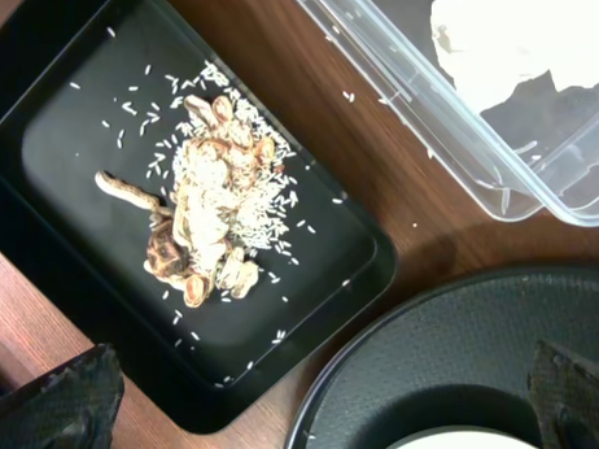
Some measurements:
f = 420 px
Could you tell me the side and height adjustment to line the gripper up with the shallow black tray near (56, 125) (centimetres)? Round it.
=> left: 19, up: 0
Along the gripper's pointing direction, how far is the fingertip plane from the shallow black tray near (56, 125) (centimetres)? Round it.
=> 22
